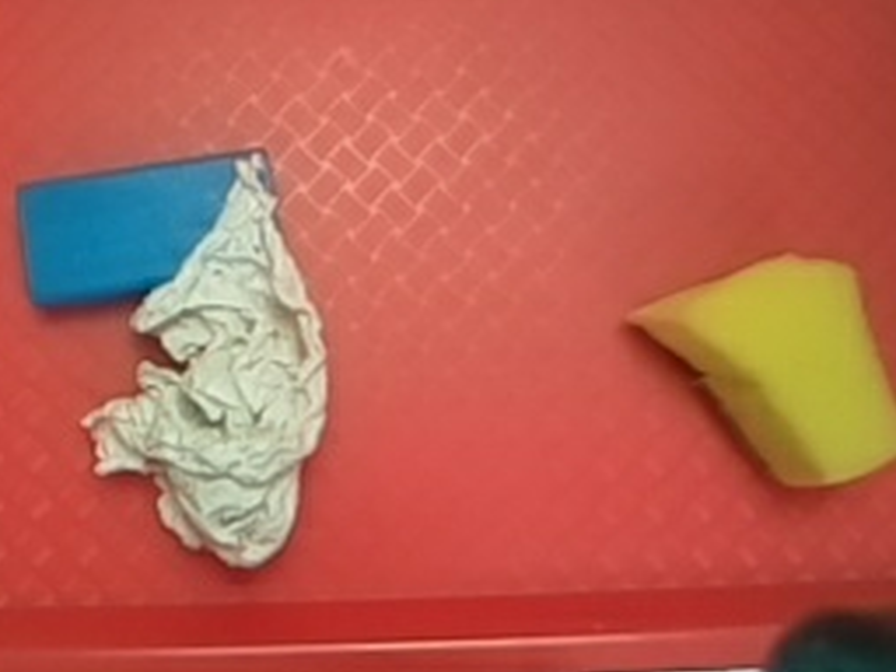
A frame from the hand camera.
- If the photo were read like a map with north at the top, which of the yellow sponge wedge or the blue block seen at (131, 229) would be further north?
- the blue block
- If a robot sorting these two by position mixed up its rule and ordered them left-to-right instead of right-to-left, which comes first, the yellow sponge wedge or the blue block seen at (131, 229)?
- the blue block
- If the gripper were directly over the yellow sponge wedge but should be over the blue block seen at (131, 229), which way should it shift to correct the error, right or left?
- left
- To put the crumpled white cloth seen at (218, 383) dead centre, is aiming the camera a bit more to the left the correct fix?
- yes
